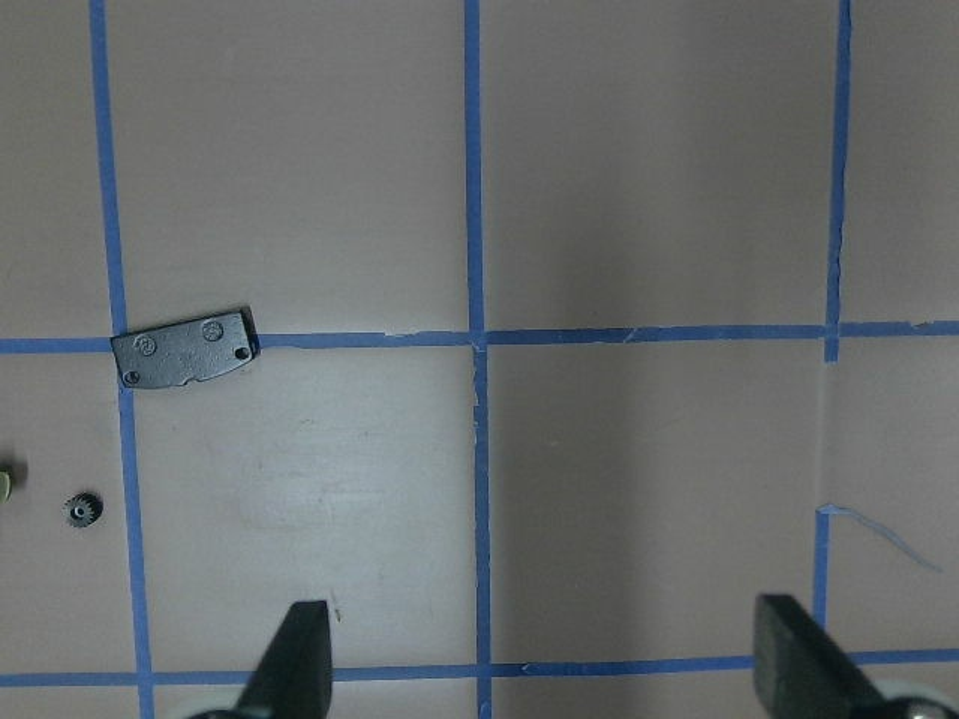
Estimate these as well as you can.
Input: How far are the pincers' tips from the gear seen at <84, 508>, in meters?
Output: 0.419
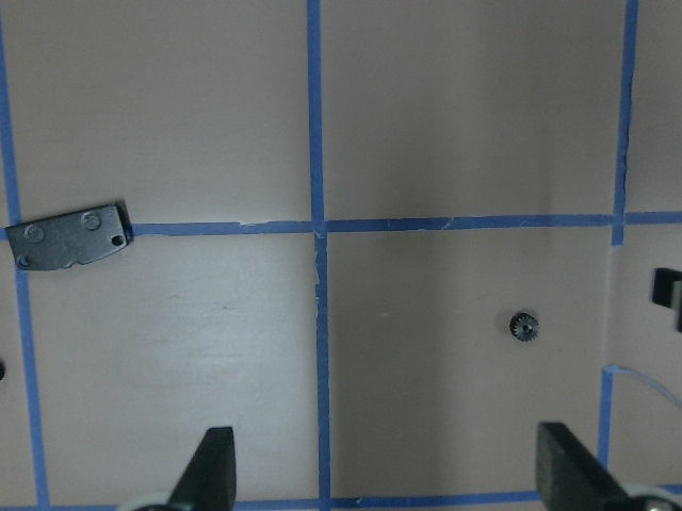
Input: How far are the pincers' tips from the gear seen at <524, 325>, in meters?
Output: 0.281
